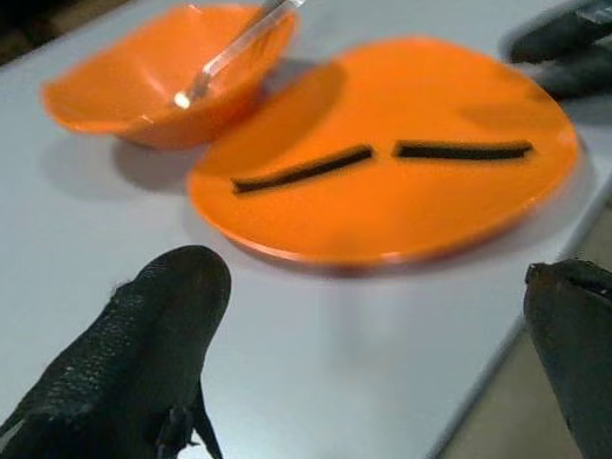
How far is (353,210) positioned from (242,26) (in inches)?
8.28

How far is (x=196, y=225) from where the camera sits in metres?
0.278

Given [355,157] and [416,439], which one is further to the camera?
[355,157]

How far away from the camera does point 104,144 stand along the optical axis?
0.377 meters

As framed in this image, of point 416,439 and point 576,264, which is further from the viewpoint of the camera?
point 416,439

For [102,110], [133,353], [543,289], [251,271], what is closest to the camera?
[133,353]

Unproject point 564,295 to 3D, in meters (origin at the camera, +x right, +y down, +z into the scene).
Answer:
(0.046, 0.012, 0.083)

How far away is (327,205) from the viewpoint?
0.263 meters

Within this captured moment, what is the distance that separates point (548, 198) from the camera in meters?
0.223

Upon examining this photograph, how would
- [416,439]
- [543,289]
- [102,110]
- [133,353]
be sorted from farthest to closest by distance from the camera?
1. [102,110]
2. [416,439]
3. [543,289]
4. [133,353]

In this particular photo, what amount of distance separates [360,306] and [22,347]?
0.173 m

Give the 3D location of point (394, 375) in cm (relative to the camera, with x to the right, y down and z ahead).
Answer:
(3.4, 5.7, 18.5)

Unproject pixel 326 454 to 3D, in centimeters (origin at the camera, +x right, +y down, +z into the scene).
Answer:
(0.7, 8.1, 17.2)

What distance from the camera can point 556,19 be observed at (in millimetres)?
260

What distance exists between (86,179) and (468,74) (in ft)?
0.892

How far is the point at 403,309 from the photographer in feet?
0.667

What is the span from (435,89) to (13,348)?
284 millimetres

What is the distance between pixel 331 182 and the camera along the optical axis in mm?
277

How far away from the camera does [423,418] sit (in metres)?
0.170

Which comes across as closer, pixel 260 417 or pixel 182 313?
pixel 182 313

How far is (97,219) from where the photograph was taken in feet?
1.019

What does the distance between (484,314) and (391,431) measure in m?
0.060

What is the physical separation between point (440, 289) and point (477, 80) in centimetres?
16.5
